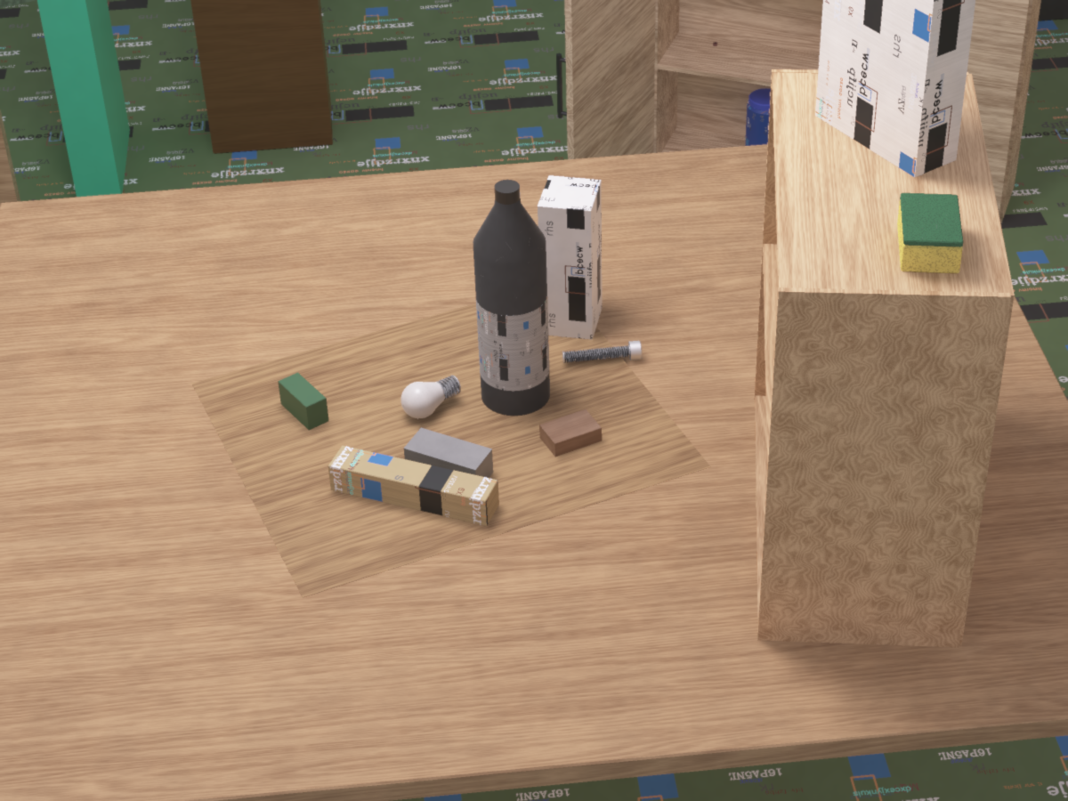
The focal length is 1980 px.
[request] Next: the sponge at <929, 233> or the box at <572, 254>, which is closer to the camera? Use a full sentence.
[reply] The nearer to the camera, of the sponge at <929, 233> and the box at <572, 254>, is the sponge.
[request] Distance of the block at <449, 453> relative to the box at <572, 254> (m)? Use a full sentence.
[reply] The distance of the box at <572, 254> from the block at <449, 453> is about 0.33 m.
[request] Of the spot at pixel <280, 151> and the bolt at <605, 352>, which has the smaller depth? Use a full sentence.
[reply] In the comparison between the spot at pixel <280, 151> and the bolt at <605, 352>, the closer to the camera is the bolt at <605, 352>.
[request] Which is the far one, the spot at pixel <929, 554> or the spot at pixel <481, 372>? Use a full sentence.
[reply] Between the spot at pixel <481, 372> and the spot at pixel <929, 554>, the one that lies farther from the camera is the spot at pixel <481, 372>.
